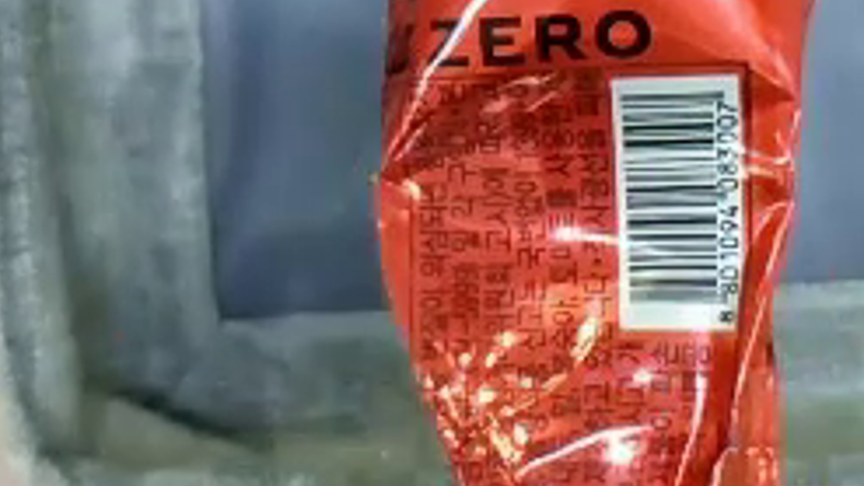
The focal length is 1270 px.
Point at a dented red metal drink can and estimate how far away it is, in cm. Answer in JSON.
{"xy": [603, 236], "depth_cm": 12.9}
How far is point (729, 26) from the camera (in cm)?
12.7
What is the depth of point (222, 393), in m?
0.309
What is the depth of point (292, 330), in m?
0.314
